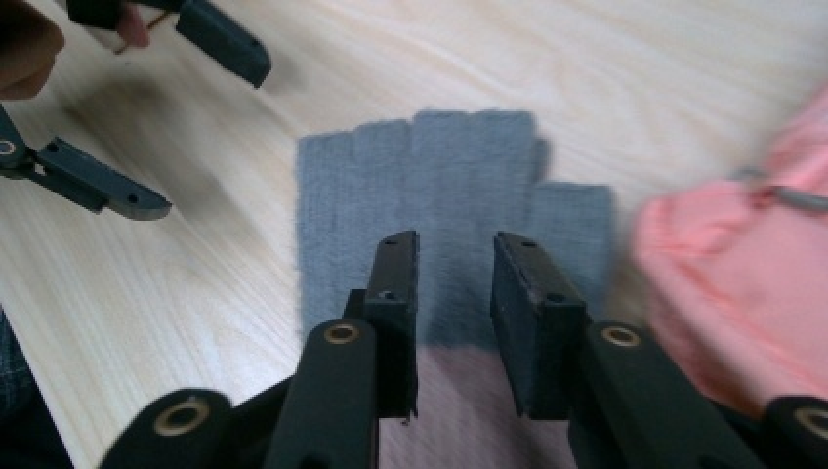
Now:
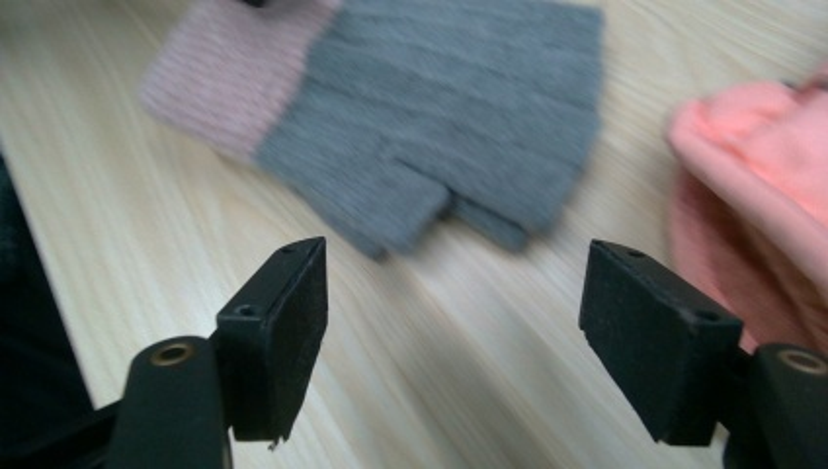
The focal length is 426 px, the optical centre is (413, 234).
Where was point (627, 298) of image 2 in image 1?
on the gripper
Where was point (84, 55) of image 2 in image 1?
hidden
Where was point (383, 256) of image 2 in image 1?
hidden
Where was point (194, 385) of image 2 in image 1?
on the gripper
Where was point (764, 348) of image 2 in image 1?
on the gripper
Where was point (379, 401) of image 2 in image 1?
out of view
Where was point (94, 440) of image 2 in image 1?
on the gripper
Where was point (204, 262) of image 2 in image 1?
hidden
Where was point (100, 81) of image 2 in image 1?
[80, 210]
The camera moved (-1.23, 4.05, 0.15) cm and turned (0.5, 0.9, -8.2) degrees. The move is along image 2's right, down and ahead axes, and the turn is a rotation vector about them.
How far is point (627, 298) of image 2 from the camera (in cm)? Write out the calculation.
In image 1: it moves with the camera, so can't triangulate
Depth ≈ 7.9 cm
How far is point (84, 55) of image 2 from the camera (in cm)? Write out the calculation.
In image 1: hidden, so can't triangulate
Depth ≈ 21.2 cm
